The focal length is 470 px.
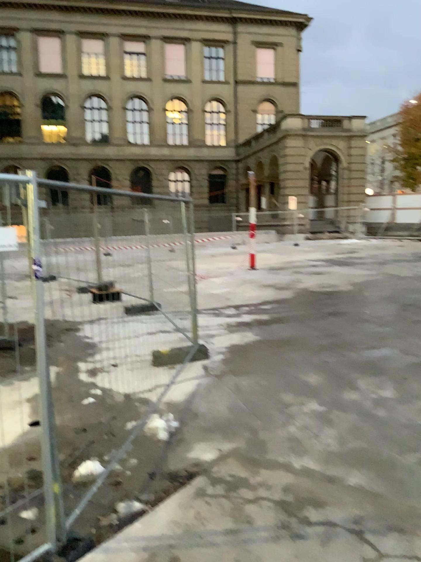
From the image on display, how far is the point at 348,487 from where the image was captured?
116 inches

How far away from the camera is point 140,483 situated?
3.13 metres

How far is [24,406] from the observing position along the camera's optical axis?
186 inches

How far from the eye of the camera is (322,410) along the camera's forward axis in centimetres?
414

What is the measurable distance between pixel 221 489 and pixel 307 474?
59 centimetres

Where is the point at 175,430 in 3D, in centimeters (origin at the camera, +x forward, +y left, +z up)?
(396, 29, -132)

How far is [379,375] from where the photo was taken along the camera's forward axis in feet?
16.0

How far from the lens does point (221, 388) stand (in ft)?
15.7

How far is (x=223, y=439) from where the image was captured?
3742 millimetres

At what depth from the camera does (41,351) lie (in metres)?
2.21

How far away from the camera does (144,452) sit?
142 inches

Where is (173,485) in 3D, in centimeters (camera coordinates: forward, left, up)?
(308, 24, -139)

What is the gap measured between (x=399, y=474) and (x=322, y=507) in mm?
698

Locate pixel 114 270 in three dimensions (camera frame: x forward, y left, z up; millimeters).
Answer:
(3146, 645, 32)
